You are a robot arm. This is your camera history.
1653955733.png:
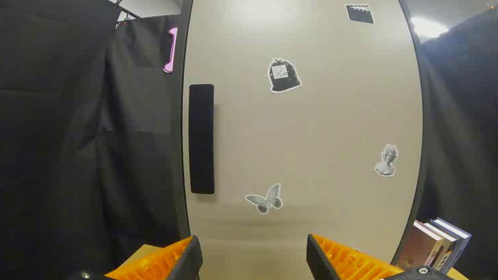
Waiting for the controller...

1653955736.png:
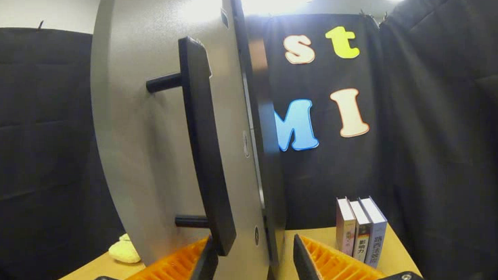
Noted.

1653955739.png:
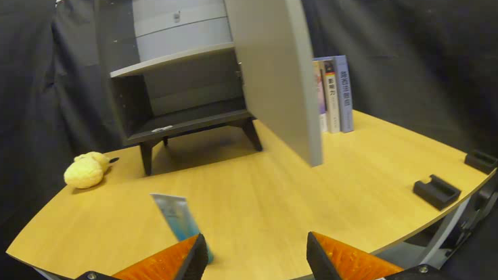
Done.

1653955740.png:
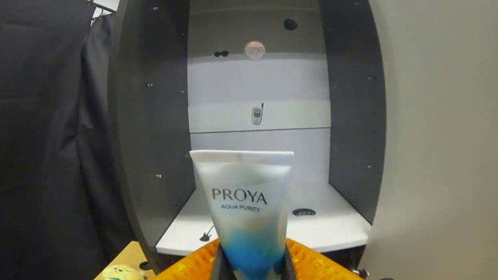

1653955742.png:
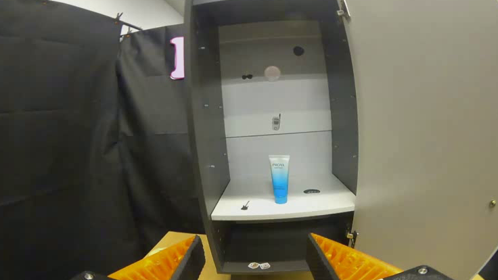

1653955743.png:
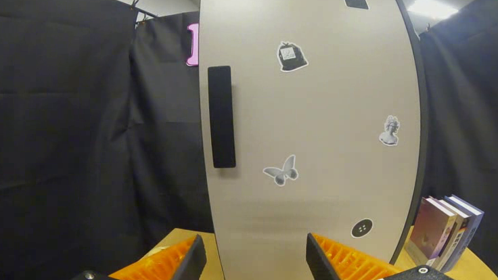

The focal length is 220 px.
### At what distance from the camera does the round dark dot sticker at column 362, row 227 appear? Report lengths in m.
0.268 metres

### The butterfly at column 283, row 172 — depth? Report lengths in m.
0.256 metres

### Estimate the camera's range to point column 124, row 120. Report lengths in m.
0.964 metres

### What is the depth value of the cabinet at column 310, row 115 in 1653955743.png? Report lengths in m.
0.248 metres

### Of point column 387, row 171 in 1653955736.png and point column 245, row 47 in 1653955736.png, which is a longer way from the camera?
point column 387, row 171 in 1653955736.png

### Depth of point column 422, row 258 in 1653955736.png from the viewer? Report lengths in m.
0.621 metres

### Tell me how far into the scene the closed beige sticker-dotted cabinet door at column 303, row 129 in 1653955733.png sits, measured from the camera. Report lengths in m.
0.290 metres

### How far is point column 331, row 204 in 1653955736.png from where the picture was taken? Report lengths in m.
1.052 metres

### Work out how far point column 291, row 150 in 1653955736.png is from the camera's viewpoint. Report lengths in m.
1.077 metres

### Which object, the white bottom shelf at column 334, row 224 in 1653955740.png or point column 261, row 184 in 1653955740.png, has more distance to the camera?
the white bottom shelf at column 334, row 224 in 1653955740.png

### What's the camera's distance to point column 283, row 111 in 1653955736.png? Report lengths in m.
1.078 metres

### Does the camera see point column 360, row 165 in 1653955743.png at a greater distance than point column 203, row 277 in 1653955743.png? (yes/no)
no

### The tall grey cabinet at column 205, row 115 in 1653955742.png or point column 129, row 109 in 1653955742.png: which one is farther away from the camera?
point column 129, row 109 in 1653955742.png

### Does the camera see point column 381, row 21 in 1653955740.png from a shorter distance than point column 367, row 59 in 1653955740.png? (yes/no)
yes

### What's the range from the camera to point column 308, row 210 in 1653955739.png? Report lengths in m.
0.320 metres

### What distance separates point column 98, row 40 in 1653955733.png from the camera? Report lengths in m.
0.841 metres

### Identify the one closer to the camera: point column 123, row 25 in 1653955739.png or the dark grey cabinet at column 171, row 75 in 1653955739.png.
point column 123, row 25 in 1653955739.png

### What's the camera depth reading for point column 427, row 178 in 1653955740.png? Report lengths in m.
0.175 metres

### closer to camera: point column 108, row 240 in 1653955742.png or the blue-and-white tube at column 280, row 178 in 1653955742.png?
the blue-and-white tube at column 280, row 178 in 1653955742.png

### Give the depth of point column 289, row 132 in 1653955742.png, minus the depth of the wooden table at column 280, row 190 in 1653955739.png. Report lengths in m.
0.299 metres

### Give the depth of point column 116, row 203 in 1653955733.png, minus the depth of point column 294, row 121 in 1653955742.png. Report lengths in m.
0.131 metres

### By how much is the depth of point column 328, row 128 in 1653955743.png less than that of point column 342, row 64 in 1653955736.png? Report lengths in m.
0.789 metres

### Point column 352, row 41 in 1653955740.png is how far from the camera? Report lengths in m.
0.333 metres

